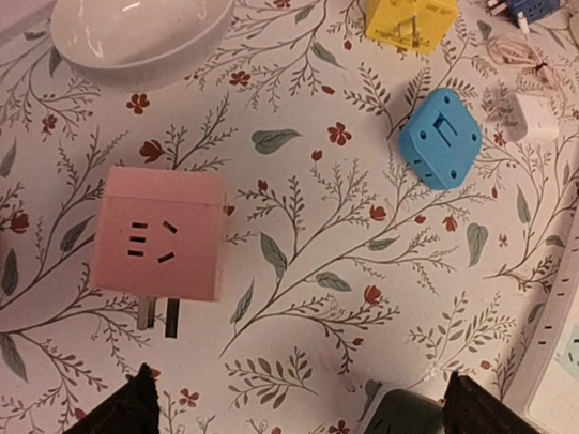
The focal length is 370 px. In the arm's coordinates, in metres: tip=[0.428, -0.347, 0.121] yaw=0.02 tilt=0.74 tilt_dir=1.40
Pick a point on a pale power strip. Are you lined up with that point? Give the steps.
Pale power strip: pixel (552, 391)
Where the gripper would land if it went straight down: (268, 356)
Error right in the picture ≈ 0.190 m
Error up in the picture ≈ -0.042 m
Picture right, in the arm's axes = (cos(yaw), sin(yaw)) = (cos(0.02), sin(0.02)) = (1.000, 0.020)
Picture up, in the arm's axes = (-sin(yaw), cos(yaw)) = (-0.020, 1.000)
Move = error right * picture right + error up * picture up = 0.190 * (1.000, 0.020) + (-0.042) * (-0.020, 1.000) = (0.191, -0.038) m
Goal = tip + move = (0.428, -0.347) + (0.191, -0.038) = (0.619, -0.385) m
Distance to move = sqrt(0.191^2 + (-0.038)^2) = 0.195 m
Lined up (within 0.02 m)? 0.195 >= 0.02, so no
